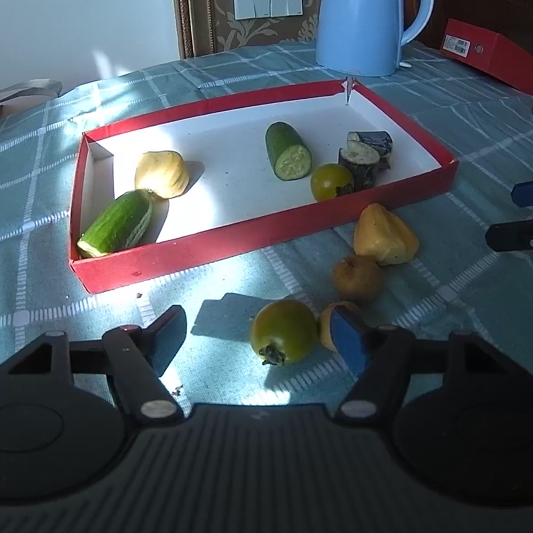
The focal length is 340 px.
How much is the width of the round green tomato seen at <284, 331>?
[A] 0.035 m [B] 0.008 m [C] 0.016 m [D] 0.074 m
[A]
Looking at this photo, what's the depth of the blue kettle?
[A] 0.746 m [B] 0.477 m
[B]
How far are the round green tomato seen at <284, 331> and the blue kettle seen at <360, 35> from each other?
[A] 0.506 m [B] 1.069 m
[A]
From where this photo was taken, how far away is the round green tomato seen at <284, 331>?
[A] 0.160 m [B] 0.088 m
[A]
Estimate the distance from the camera to the shallow red-rimmed white cardboard box.
[A] 0.535 m [B] 2.211 m [C] 0.263 m [D] 1.087 m
[C]
